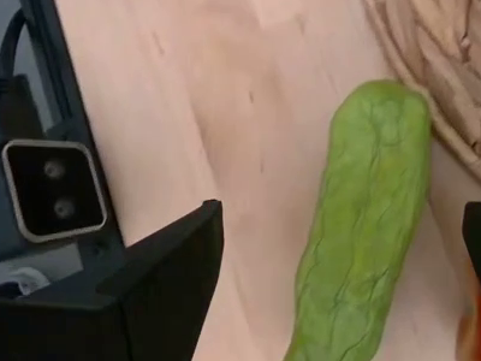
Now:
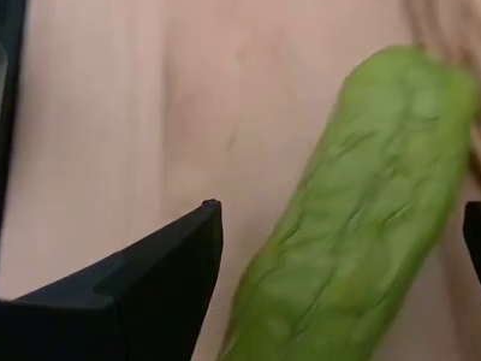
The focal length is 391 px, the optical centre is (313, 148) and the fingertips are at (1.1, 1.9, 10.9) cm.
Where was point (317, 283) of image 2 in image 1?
[344, 268]
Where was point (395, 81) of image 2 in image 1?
[365, 121]
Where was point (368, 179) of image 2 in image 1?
[361, 195]
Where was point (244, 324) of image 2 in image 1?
[305, 303]
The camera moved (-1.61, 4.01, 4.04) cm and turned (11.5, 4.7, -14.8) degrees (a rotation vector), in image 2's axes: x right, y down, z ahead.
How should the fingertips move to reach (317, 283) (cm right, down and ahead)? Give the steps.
Match in image 1: (344, 268)
Lens distortion: small
With the camera's turn undone = (344, 268) rotated by (-11.5, -4.7, 14.8) degrees = (268, 360)
Shift in y = 360 - 283 = 77 px
Pixels from centre = 360 - 148 = 212 px
Depth = (focal length * move down - pixels from centre * move ahead) / shift = (391 * 4.01 - 212 * 4.04) / 77 = (1567.91 - 856.48) / 77 = 711.43 / 77 = 9.2 cm
Right of the camera = (x - centre x) * depth / focal length = (317 - 313) * 9.2 / 391 = 0.1 cm
Down from the camera = (y - centre y) * depth / focal length = (283 - 148) * 9.2 / 391 = 3.2 cm
Offset = (right, down, depth) - fingertips = (0.1, 3.2, 9.2) - (1.1, 1.9, 10.9) = (-1.0, 1.3, -1.7) cm
If I closed now, would that point be between the fingertips? yes
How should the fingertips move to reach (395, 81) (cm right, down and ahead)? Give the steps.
Match in image 1: (365, 121)
Lens distortion: small
With the camera's turn undone = (365, 121) rotated by (-11.5, -4.7, 14.8) degrees = (328, 209)
Shift in y = 209 - 81 = 128 px
Pixels from centre = 209 - 148 = 61 px
Depth = (focal length * move down - pixels from centre * move ahead) / shift = (391 * 4.01 - 61 * 4.04) / 128 = (1567.91 - 246.44) / 128 = 1321.47 / 128 = 10.3 cm
Right of the camera = (x - centre x) * depth / focal length = (395 - 313) * 10.3 / 391 = 2.2 cm
Down from the camera = (y - centre y) * depth / focal length = (81 - 148) * 10.3 / 391 = -1.8 cm
Offset = (right, down, depth) - fingertips = (2.2, -1.8, 10.3) - (1.1, 1.9, 10.9) = (1.1, -3.7, -0.6) cm
If I closed now, would that point be between the fingertips? no
